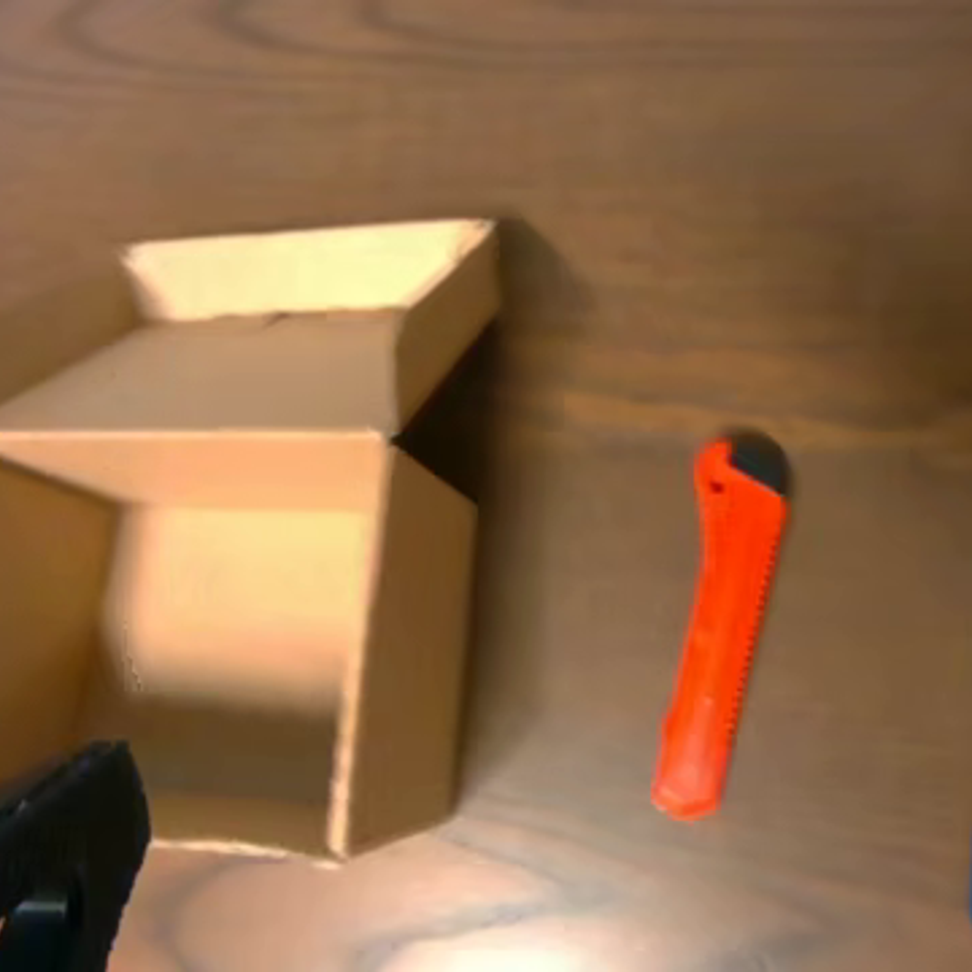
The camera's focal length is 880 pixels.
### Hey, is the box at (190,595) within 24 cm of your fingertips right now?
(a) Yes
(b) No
b

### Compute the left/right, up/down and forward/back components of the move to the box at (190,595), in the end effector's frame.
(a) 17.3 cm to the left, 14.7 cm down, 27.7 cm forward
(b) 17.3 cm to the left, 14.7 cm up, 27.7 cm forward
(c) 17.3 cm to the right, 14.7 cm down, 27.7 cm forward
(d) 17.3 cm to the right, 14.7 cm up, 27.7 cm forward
a

